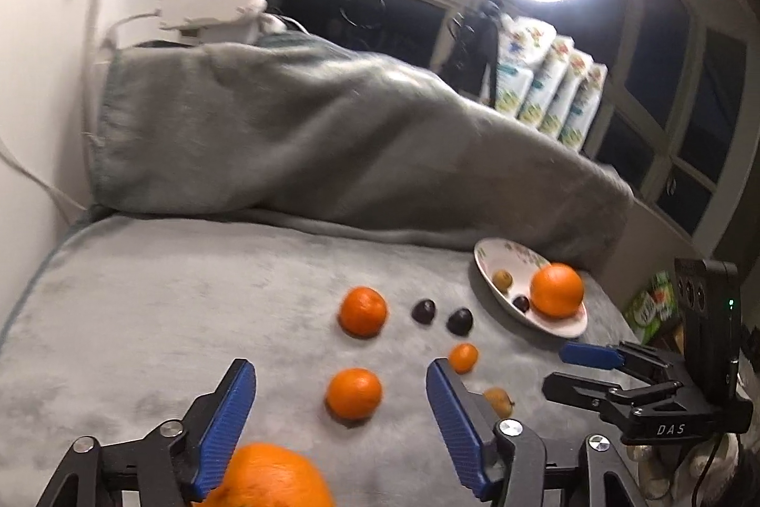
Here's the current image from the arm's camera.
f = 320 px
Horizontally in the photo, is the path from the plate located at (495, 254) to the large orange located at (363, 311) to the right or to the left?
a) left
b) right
a) left

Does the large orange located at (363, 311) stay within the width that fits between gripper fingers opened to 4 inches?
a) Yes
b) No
a) Yes

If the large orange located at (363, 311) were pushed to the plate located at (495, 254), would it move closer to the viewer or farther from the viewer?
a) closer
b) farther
b) farther

